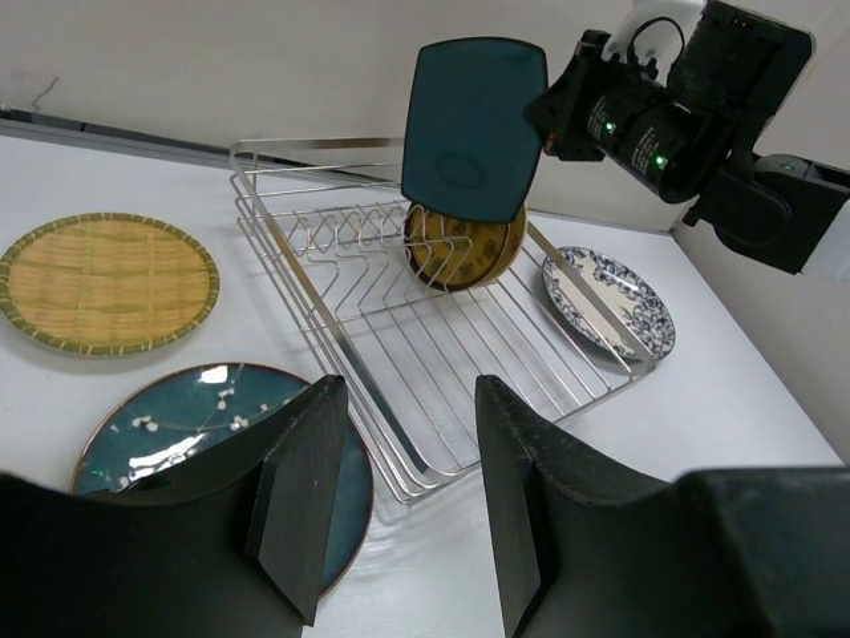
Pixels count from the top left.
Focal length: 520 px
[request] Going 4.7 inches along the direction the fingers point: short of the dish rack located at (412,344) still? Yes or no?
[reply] yes
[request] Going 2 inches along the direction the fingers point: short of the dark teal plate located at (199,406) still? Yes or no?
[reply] yes
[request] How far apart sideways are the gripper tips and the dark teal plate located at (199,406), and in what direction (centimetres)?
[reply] left 18.6 centimetres
